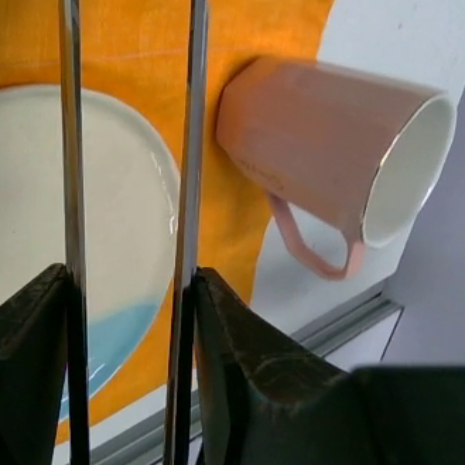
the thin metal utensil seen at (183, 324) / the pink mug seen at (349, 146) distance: 16 centimetres
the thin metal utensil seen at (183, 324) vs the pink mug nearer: the thin metal utensil
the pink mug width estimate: 12 centimetres
